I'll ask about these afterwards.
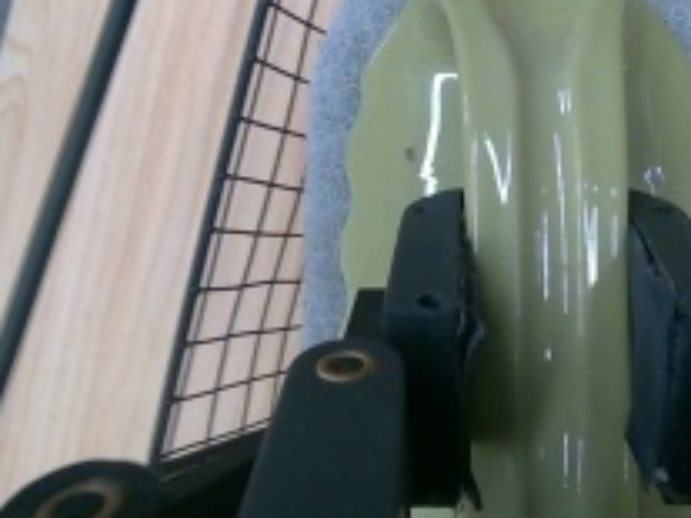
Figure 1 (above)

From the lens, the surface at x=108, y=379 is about 29.5 centimeters away.
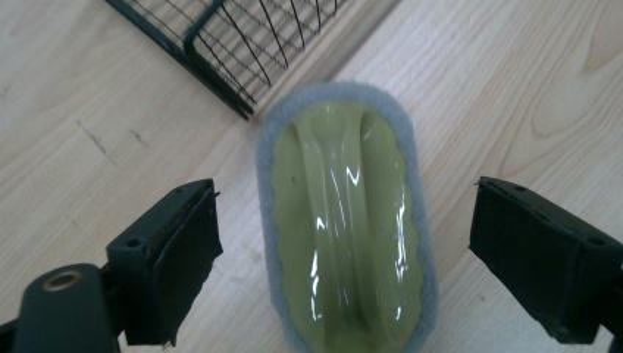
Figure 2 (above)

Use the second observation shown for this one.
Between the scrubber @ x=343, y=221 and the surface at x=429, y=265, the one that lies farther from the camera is the surface at x=429, y=265.
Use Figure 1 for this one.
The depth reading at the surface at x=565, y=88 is 8.7 centimeters.
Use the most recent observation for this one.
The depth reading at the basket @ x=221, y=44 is 19.1 centimeters.
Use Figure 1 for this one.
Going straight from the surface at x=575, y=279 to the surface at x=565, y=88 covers 2.4 centimeters.
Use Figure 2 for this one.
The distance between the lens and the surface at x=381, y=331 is 13.2 centimeters.
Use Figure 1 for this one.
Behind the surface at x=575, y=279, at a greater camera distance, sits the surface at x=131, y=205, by 20.6 centimeters.
